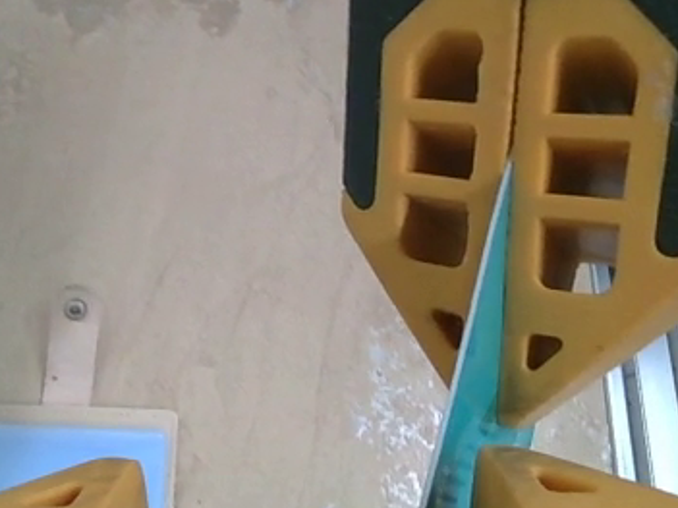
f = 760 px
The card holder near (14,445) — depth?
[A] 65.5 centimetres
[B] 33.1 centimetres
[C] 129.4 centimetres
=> B
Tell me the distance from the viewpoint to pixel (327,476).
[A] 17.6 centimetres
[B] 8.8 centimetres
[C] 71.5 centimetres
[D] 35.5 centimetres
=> D
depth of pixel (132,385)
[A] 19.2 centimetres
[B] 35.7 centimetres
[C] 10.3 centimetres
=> B
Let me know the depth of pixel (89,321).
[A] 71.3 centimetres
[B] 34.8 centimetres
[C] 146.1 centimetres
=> B
